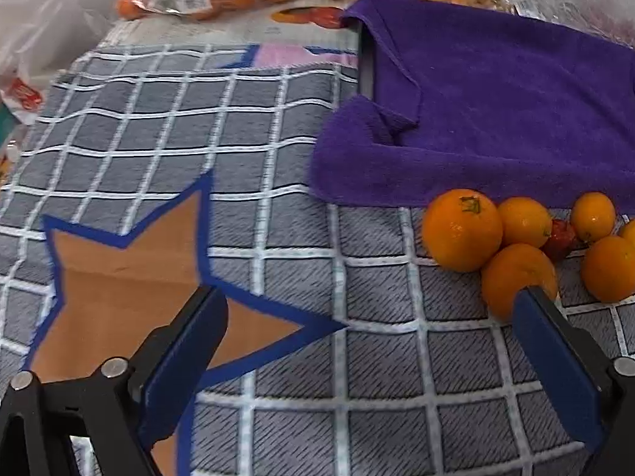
Question: Could a parallel gripper set to 2 cm close around the large orange @ (460, 225)?
Answer: No.

Question: Which is further into the scene, the purple cloth @ (497, 104) or the large orange @ (460, 225)?
Answer: purple cloth

Question: In the actual world, the purple cloth @ (497, 104) is how far from the large orange @ (460, 225) in centimeters? Digits only.
Answer: 15

